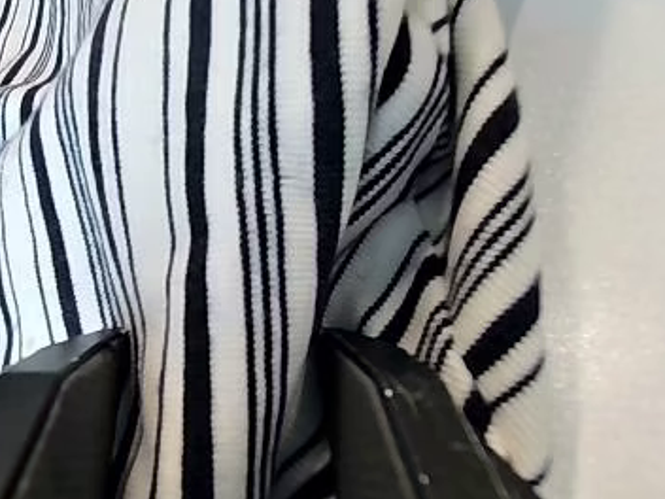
**Could you estimate how far pixel (25, 426) is from the camera? [centimeters] Answer in JSON.**
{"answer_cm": 5.9}

**Using depth, how far is pixel (10, 218) from pixel (588, 418)? [centimeters] Answer in JSON.**
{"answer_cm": 12.4}

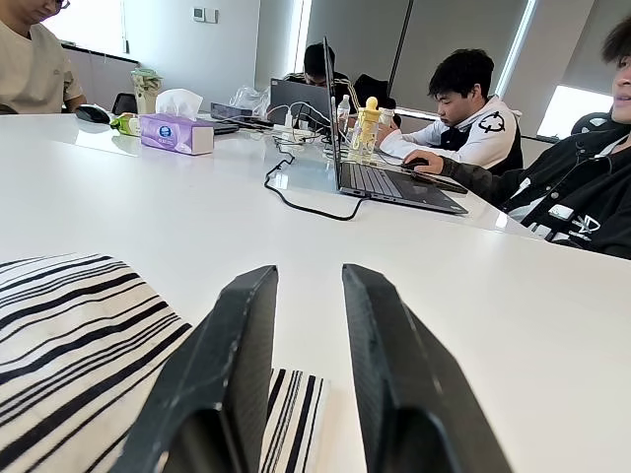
**Could you estimate how far pixel (525, 338) is from the camera? [centimeters] Answer in JSON.**
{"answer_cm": 24.2}

**Using depth, how far is pixel (314, 380) from pixel (525, 338)? [centimeters] Answer in JSON.**
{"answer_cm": 18.8}

